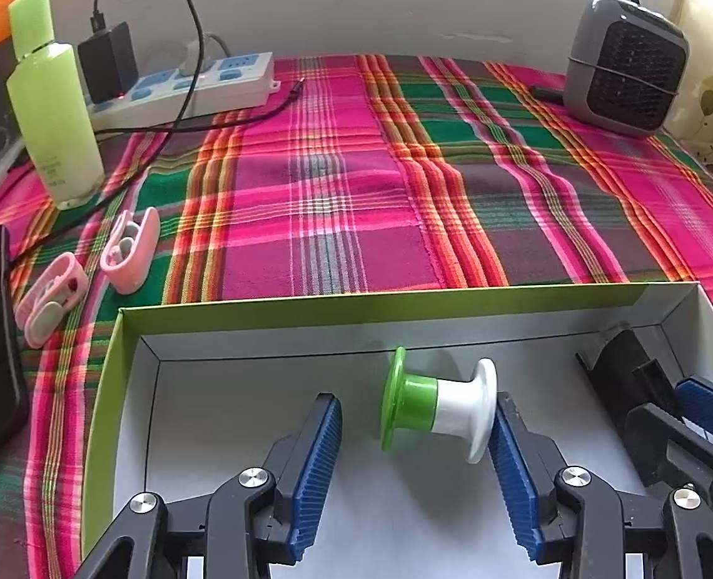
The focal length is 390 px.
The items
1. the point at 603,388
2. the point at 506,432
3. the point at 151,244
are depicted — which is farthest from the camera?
the point at 151,244

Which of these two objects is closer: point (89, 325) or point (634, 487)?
point (634, 487)

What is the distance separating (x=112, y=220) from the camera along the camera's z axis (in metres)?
0.198

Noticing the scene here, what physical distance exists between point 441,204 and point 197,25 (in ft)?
0.823

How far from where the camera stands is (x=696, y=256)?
18.5 cm

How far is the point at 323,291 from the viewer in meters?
0.162

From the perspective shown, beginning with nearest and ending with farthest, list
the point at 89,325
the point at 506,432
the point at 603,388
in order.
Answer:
1. the point at 506,432
2. the point at 603,388
3. the point at 89,325

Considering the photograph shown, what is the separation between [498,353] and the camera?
14.2 centimetres

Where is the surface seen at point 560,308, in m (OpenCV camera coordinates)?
(0.077, 0.007, 0.131)

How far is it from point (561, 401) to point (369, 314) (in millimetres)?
83

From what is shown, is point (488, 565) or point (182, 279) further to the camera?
point (182, 279)

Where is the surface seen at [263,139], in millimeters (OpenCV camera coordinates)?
(-64, -100, 239)

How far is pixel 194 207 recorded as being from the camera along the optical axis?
19.9cm

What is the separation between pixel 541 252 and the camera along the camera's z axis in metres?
0.180

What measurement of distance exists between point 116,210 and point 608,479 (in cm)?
28.9

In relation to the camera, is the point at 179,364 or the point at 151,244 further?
the point at 151,244

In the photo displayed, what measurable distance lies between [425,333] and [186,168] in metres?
0.185

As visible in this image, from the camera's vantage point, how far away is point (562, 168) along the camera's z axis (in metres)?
0.231

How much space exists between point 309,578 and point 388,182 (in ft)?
0.618

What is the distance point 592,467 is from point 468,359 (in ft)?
0.214

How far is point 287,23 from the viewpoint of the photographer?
381 mm

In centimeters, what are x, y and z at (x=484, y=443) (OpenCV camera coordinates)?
(3.5, 4.3, 9.7)

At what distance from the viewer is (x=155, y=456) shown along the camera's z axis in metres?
0.118
